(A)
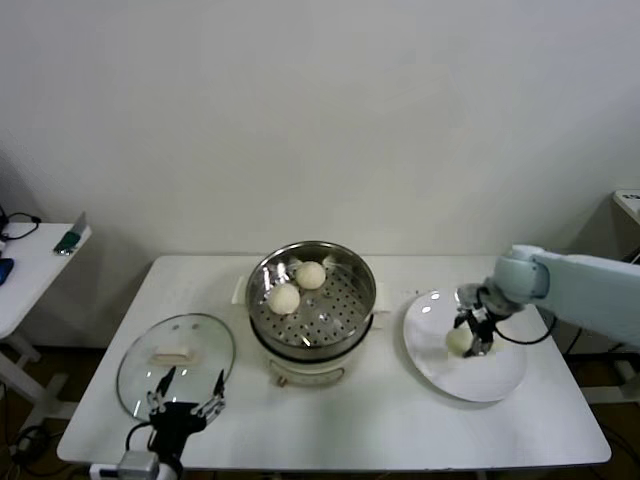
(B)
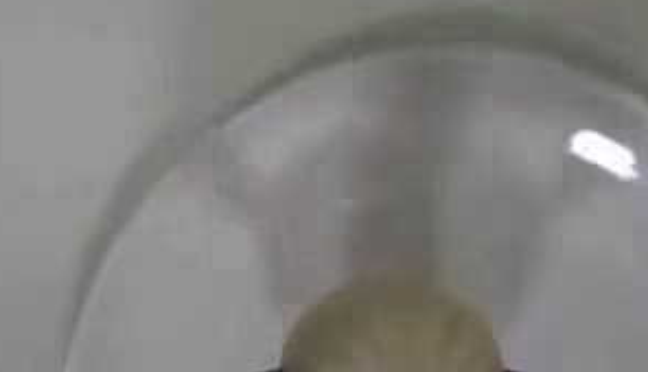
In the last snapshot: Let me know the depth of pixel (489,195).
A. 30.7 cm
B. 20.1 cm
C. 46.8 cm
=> A. 30.7 cm
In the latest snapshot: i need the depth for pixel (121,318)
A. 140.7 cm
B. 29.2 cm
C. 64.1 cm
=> B. 29.2 cm
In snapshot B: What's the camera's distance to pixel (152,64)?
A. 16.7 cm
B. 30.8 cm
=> B. 30.8 cm
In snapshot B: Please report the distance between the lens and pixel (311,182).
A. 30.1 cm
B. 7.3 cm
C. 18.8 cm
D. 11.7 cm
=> A. 30.1 cm
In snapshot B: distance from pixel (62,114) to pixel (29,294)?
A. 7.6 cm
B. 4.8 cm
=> A. 7.6 cm
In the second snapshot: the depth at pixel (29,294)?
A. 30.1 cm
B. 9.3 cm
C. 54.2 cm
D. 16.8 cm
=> A. 30.1 cm
